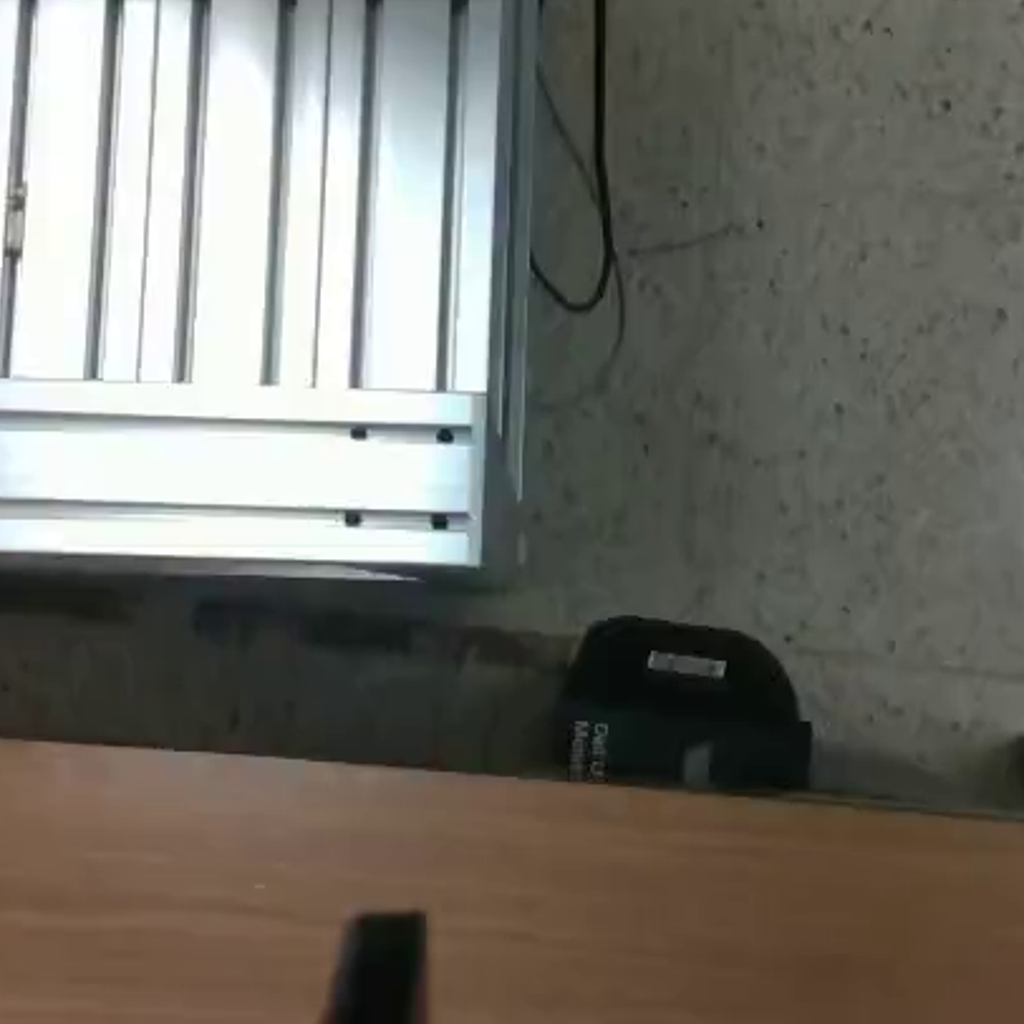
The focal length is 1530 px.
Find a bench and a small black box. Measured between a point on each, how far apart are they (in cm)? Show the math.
Bench: pixel (498, 871), depth ≈ 56.9 cm
Small black box: pixel (677, 712), depth ≈ 89.0 cm
Offset in the image plane ≈ 9.4 cm
Depth offset = 89.0 - 56.9 = 32.1 cm
Distance = √(offset in the image plane² + depth offset²) = √(9.4² + 32.1²) = 33.4 cm
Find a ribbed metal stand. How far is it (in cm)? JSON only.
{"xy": [117, 190], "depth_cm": 59.5}
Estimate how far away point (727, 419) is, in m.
1.331
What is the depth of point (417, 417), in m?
0.570
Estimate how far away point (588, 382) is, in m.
1.335
